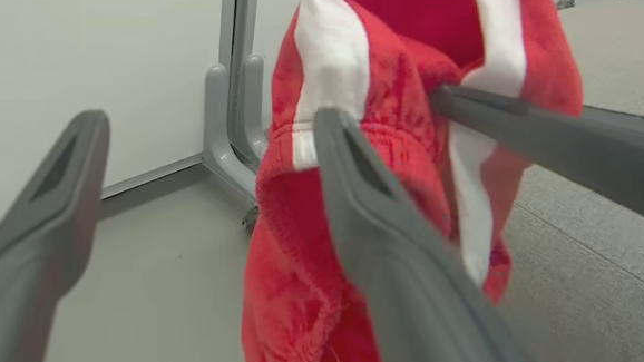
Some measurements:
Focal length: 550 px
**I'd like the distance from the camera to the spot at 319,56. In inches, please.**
6.6

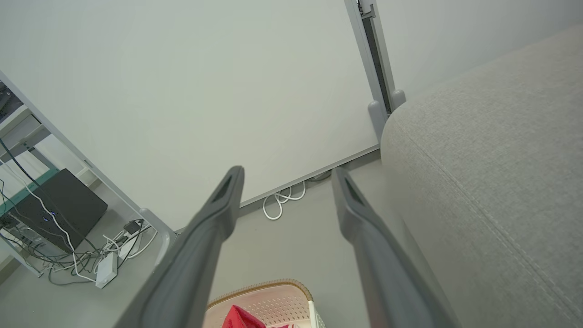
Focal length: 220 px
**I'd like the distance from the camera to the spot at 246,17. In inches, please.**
22.7

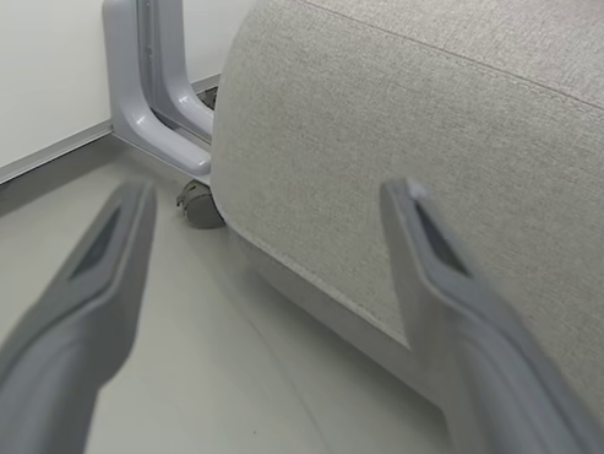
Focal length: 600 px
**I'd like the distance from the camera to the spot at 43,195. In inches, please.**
29.2

